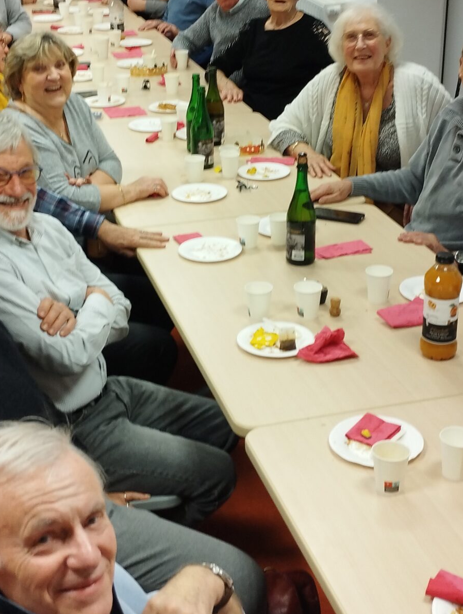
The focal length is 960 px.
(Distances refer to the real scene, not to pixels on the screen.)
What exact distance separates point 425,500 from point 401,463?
83mm

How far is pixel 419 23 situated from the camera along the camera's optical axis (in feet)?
20.2

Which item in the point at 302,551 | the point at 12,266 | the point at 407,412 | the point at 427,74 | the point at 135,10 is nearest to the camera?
the point at 302,551

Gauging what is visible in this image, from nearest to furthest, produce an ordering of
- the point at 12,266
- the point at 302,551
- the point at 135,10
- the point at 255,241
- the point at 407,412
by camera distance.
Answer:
1. the point at 302,551
2. the point at 407,412
3. the point at 12,266
4. the point at 255,241
5. the point at 135,10

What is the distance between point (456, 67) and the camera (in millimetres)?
6347

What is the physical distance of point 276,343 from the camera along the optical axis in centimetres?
229

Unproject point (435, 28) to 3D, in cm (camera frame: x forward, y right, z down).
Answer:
(622, 134, -182)

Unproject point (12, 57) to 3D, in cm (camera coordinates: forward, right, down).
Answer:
(325, -75, -86)

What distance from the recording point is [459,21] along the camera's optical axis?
6.07 meters

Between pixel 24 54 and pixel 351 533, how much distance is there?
2163 millimetres

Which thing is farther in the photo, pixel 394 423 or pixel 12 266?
pixel 12 266

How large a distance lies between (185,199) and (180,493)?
3.79 feet

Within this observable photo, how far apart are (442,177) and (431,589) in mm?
1856

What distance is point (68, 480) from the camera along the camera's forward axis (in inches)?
50.5

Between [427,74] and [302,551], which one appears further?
[427,74]

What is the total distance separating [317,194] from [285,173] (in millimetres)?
331

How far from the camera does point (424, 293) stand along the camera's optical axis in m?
2.43

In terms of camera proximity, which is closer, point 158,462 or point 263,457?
point 263,457

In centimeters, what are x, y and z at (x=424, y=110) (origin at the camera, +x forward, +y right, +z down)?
(354, 71, -73)

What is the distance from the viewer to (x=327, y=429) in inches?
78.0

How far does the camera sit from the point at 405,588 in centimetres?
156

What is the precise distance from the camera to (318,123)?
378 centimetres

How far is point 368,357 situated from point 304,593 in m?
0.56
